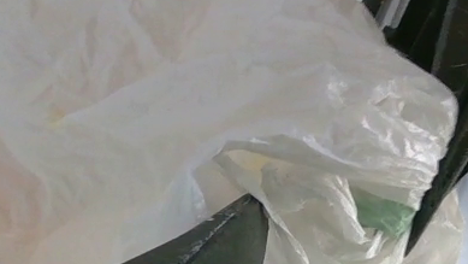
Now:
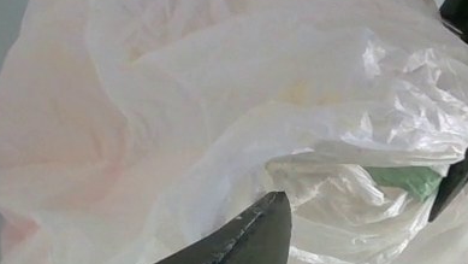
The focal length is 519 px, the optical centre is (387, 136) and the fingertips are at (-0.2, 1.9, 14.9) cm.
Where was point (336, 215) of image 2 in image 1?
[312, 249]
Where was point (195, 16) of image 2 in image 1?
[120, 62]
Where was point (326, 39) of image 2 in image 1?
[283, 78]
